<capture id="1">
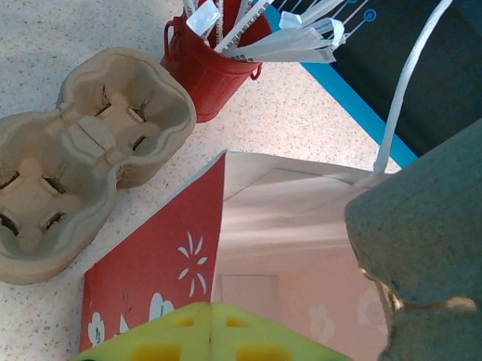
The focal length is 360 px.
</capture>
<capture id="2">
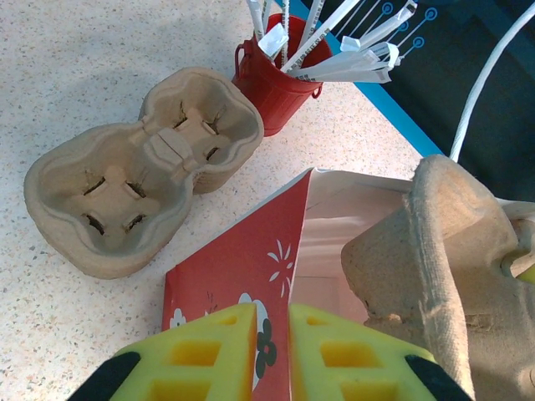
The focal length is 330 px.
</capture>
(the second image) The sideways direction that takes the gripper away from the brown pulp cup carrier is right.
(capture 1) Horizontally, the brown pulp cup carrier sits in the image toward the left.
